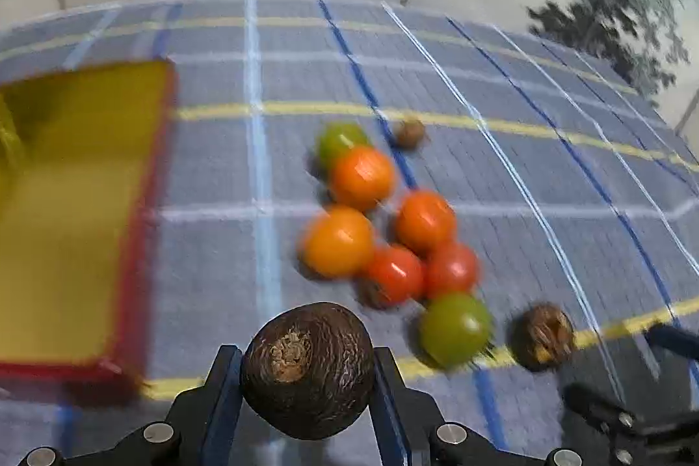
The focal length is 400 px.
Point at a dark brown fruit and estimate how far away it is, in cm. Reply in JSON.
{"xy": [306, 374], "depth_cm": 10.1}
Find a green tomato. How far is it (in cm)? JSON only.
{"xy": [458, 321], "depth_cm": 17.0}
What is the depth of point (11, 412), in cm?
14.9
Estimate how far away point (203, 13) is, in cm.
45.3
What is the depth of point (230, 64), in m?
0.36
